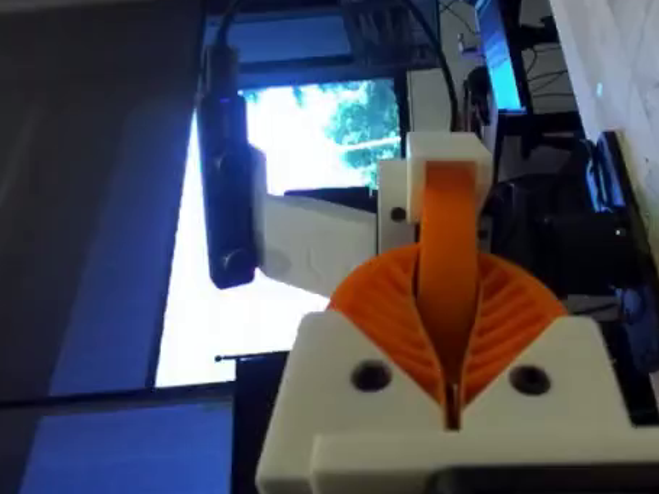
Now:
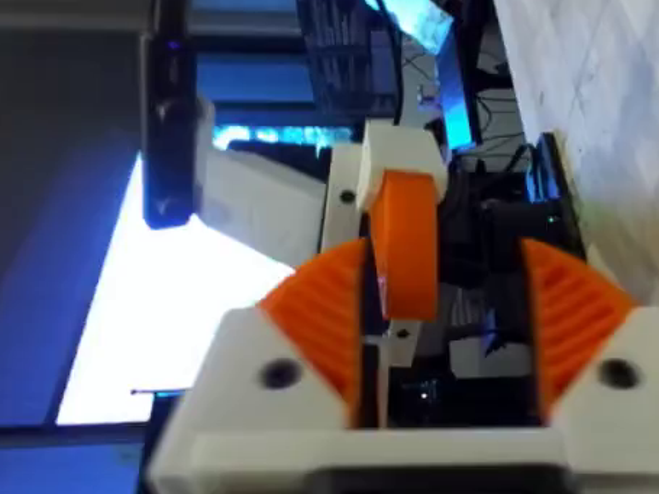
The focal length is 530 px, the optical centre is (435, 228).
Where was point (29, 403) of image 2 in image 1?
[127, 371]
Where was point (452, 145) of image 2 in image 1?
[499, 105]
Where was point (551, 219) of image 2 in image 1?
[617, 231]
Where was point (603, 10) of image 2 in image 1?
out of view
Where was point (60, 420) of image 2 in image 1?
[158, 384]
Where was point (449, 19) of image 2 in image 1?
out of view
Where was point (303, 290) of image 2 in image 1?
on the gripper
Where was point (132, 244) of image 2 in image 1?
[197, 215]
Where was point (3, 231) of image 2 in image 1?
[80, 213]
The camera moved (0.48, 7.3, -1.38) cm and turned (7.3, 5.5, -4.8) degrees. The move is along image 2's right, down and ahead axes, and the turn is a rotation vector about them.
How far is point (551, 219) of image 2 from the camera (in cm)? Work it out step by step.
In image 1: (617, 231)
Lens distortion: small
With the camera's turn undone = (617, 231) rotated by (-7.3, -5.5, 4.8) degrees = (560, 311)
Shift in y = 311 - 219 = 92 px
Pixels from centre = 311 - 228 = 83 px
Depth = (focal length × move down - pixels from centre × move ahead) / shift = (530 × 7.3 - 83 × (-1.38)) / 92 = (3869 - (-114.54)) / 92 = 3983.54 / 92 = 43.3 cm
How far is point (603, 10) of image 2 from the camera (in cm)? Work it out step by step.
In image 1: out of view, so can't triangulate
Depth ≈ 37.3 cm
